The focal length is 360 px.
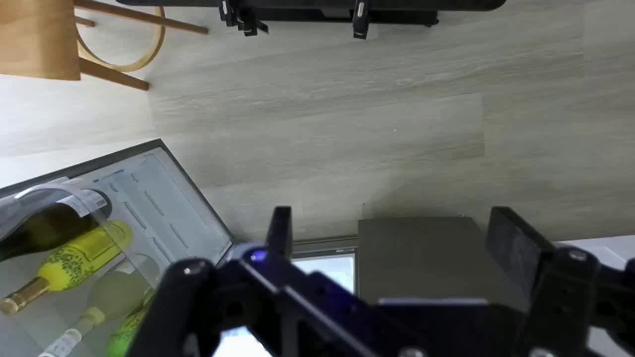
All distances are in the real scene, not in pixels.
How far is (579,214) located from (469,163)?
46.1cm

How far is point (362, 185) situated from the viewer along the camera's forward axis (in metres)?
1.429

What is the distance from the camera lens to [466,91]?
1.304 meters

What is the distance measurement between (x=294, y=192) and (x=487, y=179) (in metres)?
0.742

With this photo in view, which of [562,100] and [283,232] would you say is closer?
[283,232]

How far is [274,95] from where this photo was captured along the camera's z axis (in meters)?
1.369

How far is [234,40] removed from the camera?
1.331 m

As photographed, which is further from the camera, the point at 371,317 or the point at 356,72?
the point at 356,72

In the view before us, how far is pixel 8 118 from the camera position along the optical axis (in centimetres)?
148.6

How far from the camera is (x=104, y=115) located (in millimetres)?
1449

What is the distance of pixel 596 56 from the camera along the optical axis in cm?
122.6

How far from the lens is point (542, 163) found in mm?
1340

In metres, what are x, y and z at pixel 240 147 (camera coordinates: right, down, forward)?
(-0.312, -0.128, 1.431)

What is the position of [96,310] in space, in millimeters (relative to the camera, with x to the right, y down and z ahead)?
(-410, 240, 669)

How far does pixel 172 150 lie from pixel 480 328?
4.981 ft

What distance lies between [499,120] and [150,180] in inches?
47.70

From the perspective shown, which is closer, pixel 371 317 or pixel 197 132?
pixel 371 317

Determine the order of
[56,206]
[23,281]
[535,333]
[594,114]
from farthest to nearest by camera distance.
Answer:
[594,114] > [56,206] > [23,281] > [535,333]

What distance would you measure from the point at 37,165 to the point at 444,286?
1.652 m

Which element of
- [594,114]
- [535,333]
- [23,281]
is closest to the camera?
[535,333]

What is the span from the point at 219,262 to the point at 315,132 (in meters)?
0.587

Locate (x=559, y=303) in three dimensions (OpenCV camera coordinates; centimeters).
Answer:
(5.7, 3.0, 8.7)

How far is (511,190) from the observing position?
1.378m
